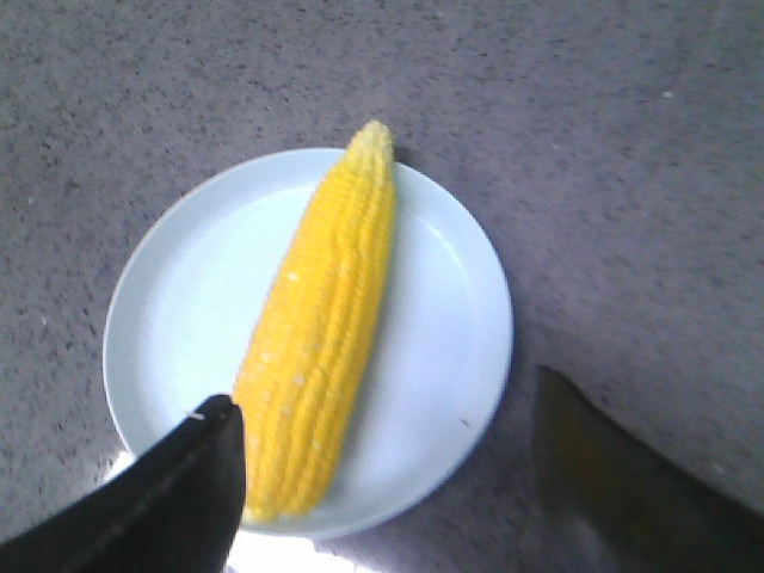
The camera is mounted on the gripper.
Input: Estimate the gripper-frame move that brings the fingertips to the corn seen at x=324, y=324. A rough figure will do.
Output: left: 0.03m / down: 0.03m / forward: 0.11m
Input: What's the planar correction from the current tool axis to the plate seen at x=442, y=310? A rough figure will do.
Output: right: 0.03m / down: 0.04m
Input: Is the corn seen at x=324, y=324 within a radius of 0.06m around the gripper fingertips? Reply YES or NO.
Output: NO
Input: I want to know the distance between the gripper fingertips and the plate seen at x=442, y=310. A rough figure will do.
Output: 0.16m
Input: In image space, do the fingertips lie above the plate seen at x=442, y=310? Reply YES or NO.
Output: NO
